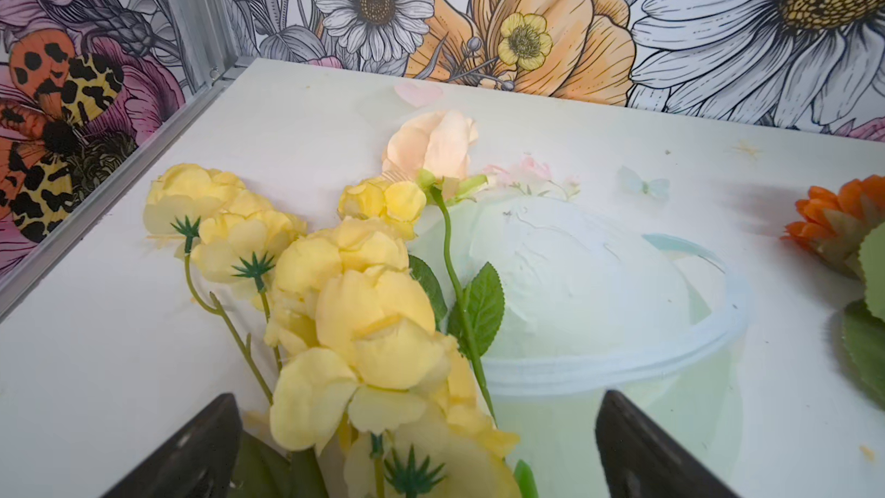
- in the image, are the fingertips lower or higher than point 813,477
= higher
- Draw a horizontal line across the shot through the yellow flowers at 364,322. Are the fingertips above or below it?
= below
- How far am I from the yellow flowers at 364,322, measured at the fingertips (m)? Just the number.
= 0.028
